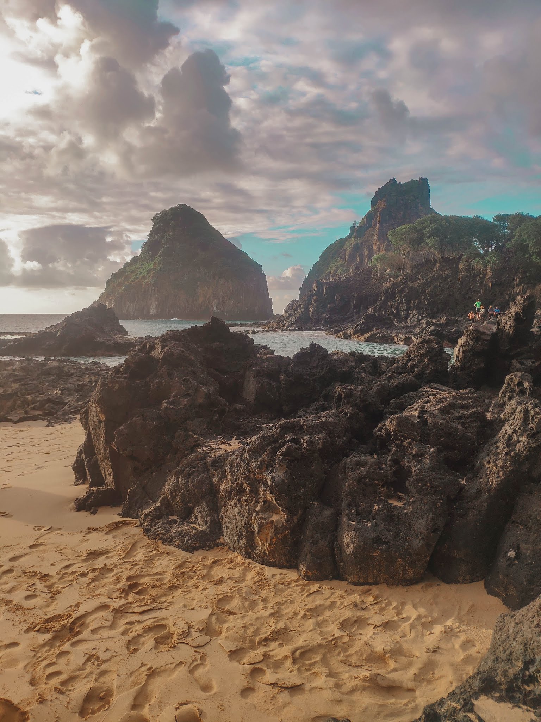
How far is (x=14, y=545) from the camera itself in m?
5.13

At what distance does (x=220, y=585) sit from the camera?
4.21 m

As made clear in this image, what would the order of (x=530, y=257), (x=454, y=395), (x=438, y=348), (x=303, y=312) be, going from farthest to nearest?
(x=303, y=312) > (x=530, y=257) > (x=438, y=348) > (x=454, y=395)

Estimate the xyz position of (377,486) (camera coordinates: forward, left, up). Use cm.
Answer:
(446, -116, -137)

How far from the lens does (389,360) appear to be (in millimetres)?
10484

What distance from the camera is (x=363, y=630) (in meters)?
3.50

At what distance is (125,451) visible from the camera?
6297 millimetres

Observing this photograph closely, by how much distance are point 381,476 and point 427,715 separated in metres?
2.21

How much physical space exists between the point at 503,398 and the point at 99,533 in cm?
569

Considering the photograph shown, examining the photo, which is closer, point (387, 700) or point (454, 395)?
point (387, 700)

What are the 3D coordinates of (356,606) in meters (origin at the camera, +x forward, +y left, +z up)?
(3.79, -0.80, -2.27)

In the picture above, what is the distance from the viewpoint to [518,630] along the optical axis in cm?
261

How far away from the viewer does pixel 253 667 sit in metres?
3.18

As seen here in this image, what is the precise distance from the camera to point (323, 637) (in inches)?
135

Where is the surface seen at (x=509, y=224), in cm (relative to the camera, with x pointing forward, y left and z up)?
(5997, -3491, 2002)

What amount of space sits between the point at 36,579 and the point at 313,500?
307 cm

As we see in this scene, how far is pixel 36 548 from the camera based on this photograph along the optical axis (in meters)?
5.07

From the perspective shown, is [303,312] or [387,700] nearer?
[387,700]

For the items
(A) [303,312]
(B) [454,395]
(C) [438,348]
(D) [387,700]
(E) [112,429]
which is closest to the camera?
(D) [387,700]

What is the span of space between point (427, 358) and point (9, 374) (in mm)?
18080

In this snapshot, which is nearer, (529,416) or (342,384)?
(529,416)

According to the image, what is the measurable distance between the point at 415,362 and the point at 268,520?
477 centimetres

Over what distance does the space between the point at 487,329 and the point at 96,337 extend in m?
37.0
